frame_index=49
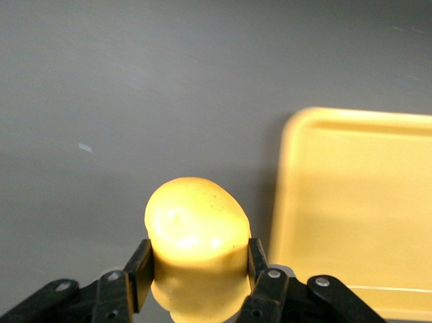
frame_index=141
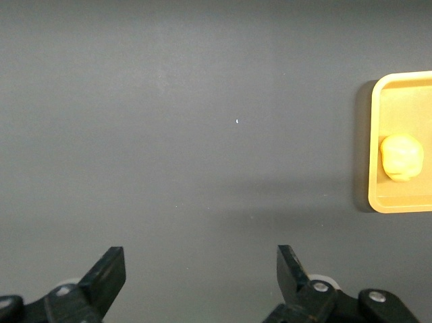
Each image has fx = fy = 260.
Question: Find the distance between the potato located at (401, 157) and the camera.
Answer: 0.465 meters

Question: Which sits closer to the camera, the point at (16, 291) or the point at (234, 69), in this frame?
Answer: the point at (234, 69)

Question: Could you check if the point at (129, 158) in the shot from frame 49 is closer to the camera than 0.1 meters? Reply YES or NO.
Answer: NO

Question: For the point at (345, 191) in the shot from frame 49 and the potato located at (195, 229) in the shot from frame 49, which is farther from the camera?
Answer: the point at (345, 191) in the shot from frame 49

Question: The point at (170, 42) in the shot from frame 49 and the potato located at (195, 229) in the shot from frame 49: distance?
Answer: 0.242 meters

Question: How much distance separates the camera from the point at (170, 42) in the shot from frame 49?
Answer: 0.301 meters

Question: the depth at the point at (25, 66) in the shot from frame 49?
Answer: 0.304 meters

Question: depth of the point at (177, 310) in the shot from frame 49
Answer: 0.151 meters

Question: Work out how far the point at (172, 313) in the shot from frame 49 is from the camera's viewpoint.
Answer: 0.154 meters

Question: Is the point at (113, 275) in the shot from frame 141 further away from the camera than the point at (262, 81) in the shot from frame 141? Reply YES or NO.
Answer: NO

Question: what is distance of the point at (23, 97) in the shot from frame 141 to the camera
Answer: 0.514 meters

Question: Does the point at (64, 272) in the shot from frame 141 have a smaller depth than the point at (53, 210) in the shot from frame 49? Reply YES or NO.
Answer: NO

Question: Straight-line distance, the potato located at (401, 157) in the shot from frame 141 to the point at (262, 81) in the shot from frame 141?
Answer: 0.287 meters

